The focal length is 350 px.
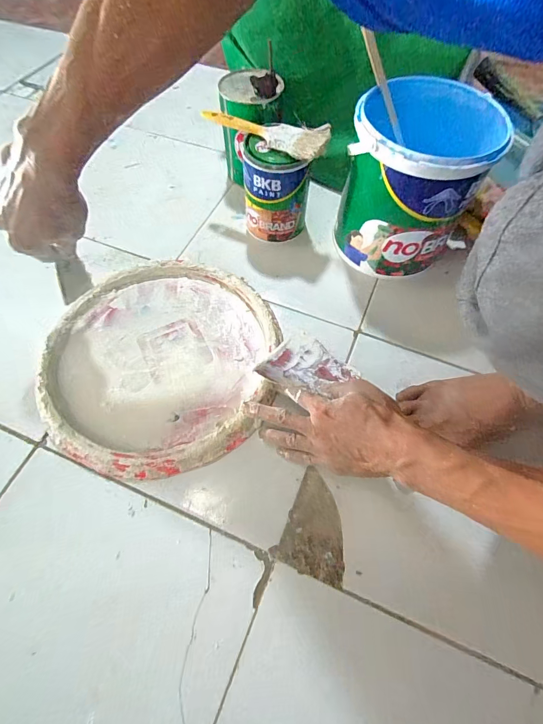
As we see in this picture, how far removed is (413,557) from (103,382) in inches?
15.96

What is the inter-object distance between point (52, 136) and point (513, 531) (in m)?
0.462

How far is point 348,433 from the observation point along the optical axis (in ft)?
1.149

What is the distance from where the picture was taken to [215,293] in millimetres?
517

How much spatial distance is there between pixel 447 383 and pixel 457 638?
257 millimetres

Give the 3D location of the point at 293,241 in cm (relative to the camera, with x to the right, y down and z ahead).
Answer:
(3.6, -19.9, 58.3)

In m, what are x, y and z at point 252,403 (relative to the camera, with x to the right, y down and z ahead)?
(-0.022, 0.048, 0.407)

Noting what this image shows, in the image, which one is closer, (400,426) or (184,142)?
(400,426)

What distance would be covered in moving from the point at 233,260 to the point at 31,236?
279mm

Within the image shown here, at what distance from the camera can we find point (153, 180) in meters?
0.633

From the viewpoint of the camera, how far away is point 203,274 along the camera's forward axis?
1.710 ft

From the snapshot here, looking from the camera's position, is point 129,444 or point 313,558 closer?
point 313,558

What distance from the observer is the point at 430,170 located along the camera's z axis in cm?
39.0

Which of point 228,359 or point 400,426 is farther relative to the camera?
point 228,359

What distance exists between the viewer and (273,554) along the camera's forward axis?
1.190ft

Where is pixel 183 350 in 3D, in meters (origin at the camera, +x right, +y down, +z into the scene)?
(-0.119, -0.015, 0.473)

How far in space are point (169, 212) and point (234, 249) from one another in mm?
147

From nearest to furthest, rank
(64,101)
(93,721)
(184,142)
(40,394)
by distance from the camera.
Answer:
(64,101) < (93,721) < (40,394) < (184,142)

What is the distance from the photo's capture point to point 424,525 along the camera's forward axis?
1.225 ft

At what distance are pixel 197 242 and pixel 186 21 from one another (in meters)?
0.333

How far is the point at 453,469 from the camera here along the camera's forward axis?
276 millimetres

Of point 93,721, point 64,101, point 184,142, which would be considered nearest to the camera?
point 64,101

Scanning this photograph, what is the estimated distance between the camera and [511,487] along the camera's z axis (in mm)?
251
